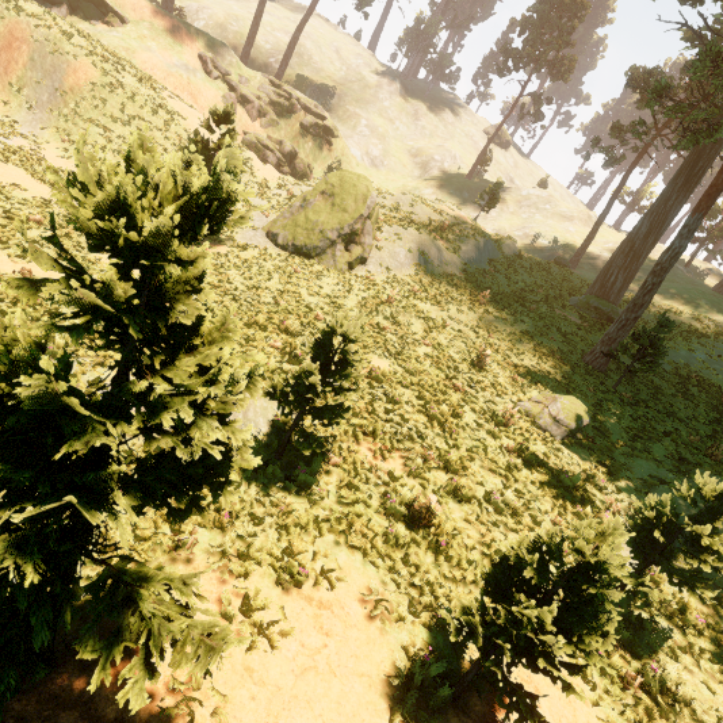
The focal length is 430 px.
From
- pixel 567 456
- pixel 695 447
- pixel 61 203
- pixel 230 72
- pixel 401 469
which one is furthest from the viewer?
pixel 230 72

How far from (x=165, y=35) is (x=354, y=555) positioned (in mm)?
45131

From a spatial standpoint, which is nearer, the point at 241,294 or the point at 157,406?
the point at 157,406

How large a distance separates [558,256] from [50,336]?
35.0m

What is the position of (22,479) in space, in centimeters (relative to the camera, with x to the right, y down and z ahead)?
(-220, 76, 279)

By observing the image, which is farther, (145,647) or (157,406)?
(145,647)

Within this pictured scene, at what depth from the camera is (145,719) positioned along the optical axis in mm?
5186

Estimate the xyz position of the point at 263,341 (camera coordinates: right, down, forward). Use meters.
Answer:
(-2.92, -0.61, 12.78)

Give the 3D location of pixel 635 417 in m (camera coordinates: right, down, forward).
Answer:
(10.41, 2.09, 16.85)

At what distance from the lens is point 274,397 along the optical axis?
850 centimetres

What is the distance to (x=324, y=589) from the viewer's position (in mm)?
7409

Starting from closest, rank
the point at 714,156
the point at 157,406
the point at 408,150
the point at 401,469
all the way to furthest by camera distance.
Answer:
the point at 157,406 → the point at 401,469 → the point at 714,156 → the point at 408,150

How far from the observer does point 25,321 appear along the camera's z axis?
3661 mm

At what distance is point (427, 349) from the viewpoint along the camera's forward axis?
16.5 metres

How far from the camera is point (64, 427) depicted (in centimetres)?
283

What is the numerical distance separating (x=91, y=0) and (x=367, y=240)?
32.0 meters

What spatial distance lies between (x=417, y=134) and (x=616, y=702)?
215 ft

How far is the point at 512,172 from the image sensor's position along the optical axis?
231 ft

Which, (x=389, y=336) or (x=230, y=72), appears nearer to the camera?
(x=389, y=336)

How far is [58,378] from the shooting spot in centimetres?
281

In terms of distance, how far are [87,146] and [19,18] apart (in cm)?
845

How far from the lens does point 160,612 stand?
164 inches

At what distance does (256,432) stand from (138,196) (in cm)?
739
